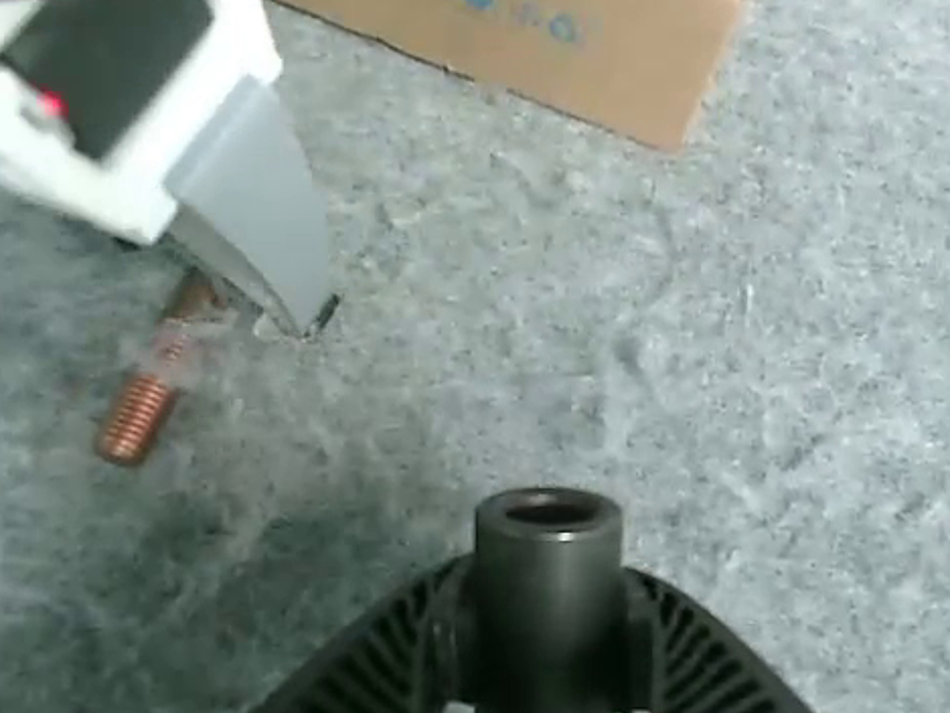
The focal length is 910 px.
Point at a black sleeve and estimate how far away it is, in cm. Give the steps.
Location: (545, 651)
Edges: (478, 645), (629, 638)
Span in pixels = sqrt((629 - 478)^2 + (645 - 638)^2) = 151 px
Real span ≈ 1.9 cm
Distance from the camera = focal length * real span / span in pixels = 910 * 1.9 / 151 = 11.5 cm
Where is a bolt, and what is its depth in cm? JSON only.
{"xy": [148, 398], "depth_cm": 17.7}
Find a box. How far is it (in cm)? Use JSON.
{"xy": [529, 21], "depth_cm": 22.4}
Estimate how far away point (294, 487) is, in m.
0.179
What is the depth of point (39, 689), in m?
0.153
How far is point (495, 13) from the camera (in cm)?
22.4
